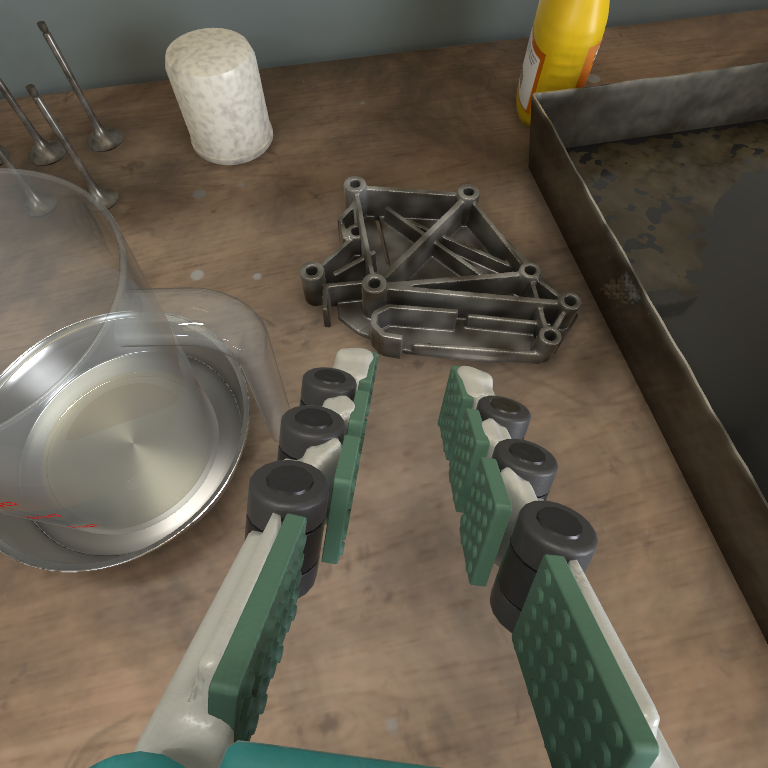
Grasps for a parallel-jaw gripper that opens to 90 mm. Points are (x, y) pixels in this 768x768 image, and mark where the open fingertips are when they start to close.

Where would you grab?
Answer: [[162, 100], [273, 79]]

